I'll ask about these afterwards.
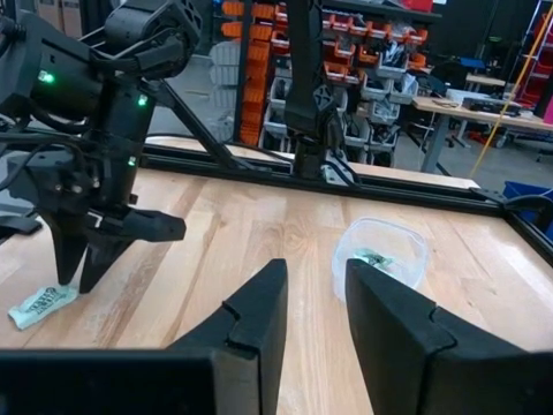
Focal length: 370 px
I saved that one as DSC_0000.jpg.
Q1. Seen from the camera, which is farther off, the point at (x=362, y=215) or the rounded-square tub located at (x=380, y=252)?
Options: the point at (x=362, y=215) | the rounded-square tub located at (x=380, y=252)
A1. the point at (x=362, y=215)

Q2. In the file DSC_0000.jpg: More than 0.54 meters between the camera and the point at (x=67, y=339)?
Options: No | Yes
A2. No

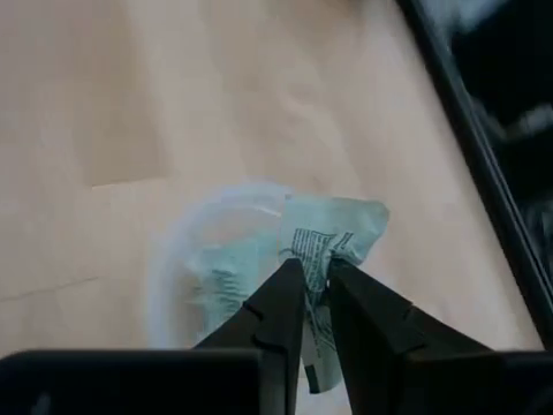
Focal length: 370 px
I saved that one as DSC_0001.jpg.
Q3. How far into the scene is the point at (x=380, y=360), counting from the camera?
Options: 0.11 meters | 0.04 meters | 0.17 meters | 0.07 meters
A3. 0.07 meters

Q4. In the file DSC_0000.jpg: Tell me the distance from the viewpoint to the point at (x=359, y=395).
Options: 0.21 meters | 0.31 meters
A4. 0.31 meters

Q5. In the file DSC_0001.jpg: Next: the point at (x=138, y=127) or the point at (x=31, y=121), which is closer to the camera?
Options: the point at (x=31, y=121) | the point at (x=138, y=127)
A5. the point at (x=31, y=121)

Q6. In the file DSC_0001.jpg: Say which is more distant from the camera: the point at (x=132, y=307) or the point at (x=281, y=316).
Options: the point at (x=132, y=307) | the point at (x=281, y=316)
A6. the point at (x=132, y=307)

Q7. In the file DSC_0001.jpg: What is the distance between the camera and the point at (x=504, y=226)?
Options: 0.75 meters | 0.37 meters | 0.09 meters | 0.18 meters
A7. 0.37 meters

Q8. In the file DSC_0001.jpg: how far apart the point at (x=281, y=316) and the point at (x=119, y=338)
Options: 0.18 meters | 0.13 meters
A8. 0.13 meters

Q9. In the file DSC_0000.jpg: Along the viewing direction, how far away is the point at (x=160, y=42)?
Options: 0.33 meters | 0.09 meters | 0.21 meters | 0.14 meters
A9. 0.33 meters

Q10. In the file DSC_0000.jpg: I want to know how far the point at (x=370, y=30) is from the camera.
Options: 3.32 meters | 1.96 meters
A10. 1.96 meters

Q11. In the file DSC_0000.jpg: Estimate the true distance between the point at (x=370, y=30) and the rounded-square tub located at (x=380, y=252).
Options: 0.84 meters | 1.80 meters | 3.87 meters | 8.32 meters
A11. 1.80 meters

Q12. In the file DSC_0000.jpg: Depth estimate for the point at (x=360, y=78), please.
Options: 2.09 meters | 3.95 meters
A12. 2.09 meters

